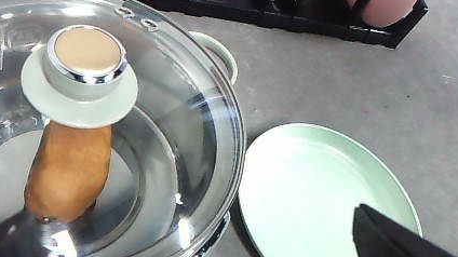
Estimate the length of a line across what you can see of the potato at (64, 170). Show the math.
Physical size ≈ 5.4 cm
Edge pixels: (32, 166), (107, 177)
Size in pixels = √((107 - 32)² + (177 - 166)²) = 76 px
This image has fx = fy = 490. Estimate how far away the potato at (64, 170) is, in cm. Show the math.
Depth = focal length × physical size / size in pixels = 490 × 5.4 / 76 = 34.8 cm
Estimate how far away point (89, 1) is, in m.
0.40
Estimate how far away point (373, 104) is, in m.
0.66
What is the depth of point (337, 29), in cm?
71.7
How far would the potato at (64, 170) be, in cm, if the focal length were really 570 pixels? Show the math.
Depth = focal length × physical size / size in pixels = 570 × 5.4 / 76 = 40.5 cm
